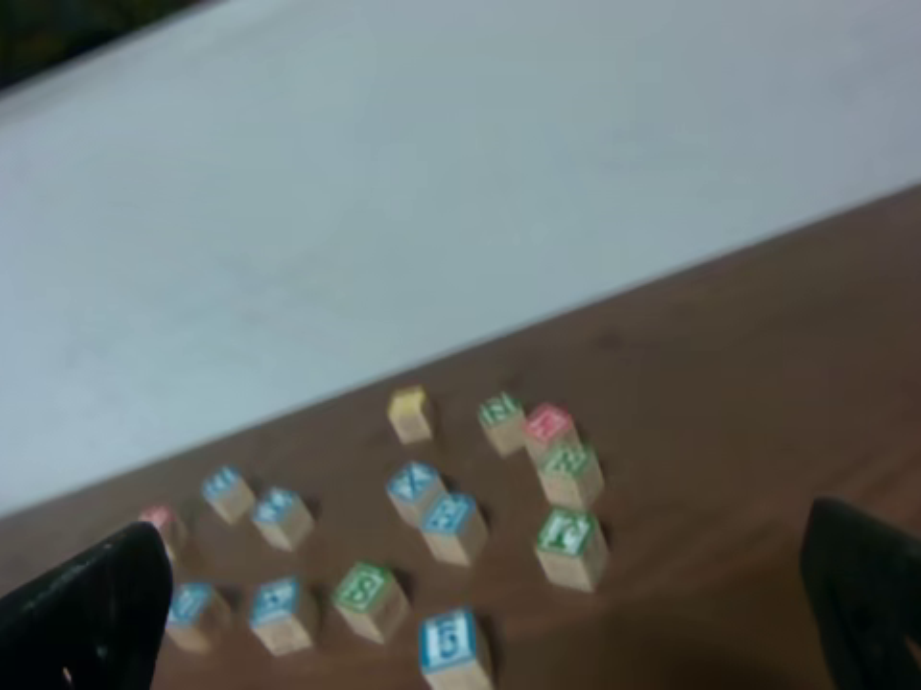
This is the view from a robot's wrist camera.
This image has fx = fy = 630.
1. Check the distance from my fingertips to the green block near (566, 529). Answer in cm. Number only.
28.6
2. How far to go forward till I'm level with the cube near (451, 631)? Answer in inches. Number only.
6.6
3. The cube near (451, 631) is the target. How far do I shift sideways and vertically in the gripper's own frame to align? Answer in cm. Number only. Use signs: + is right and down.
(-1.1, 20.9)
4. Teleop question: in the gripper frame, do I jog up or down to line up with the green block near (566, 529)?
down
